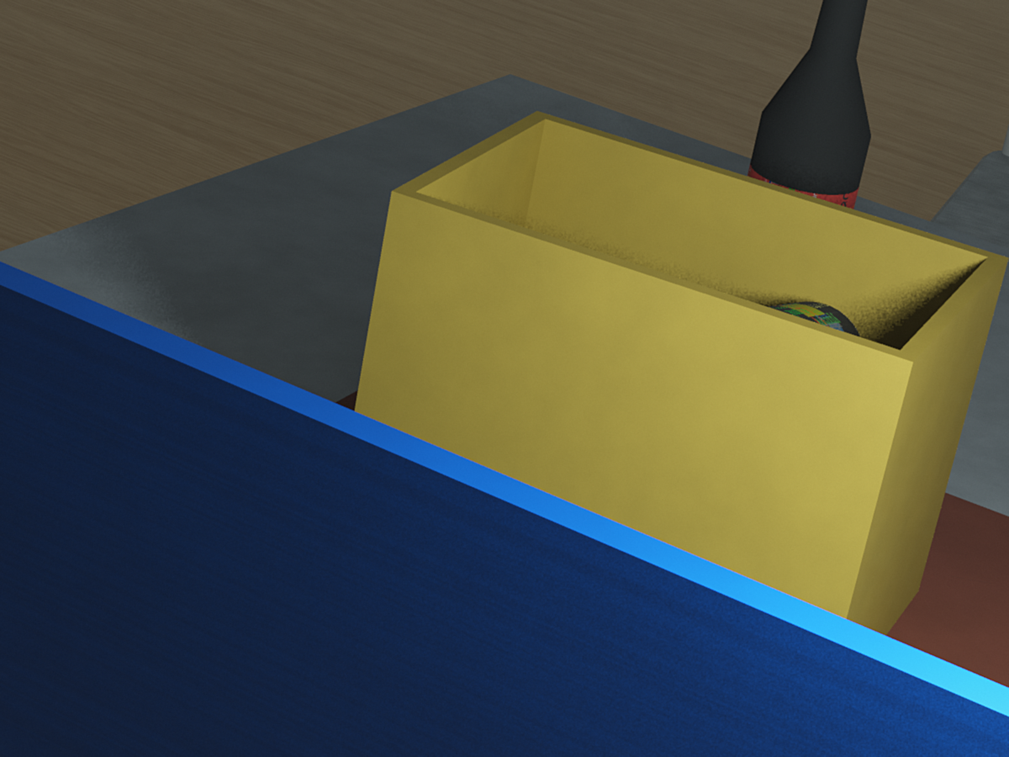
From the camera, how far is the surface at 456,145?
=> 2.22 metres
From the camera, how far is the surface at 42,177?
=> 3.80 metres
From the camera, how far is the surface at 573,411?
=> 1.45 metres
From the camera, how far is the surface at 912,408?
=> 1.40 metres
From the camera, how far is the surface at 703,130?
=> 4.54 metres
